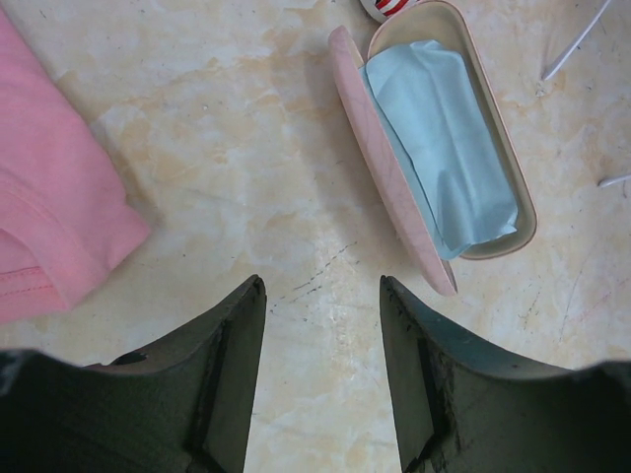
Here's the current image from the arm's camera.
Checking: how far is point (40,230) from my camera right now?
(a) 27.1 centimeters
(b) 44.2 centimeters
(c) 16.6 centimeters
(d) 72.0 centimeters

c

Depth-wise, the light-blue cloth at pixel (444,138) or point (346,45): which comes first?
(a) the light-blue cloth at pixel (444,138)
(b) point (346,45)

b

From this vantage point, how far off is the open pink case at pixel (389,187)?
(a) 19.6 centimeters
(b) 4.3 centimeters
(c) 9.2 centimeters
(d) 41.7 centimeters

a

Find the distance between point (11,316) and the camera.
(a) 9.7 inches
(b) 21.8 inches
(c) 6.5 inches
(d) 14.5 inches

c

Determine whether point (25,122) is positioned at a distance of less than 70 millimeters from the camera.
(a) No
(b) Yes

a

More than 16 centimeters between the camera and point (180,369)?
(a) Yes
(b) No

b

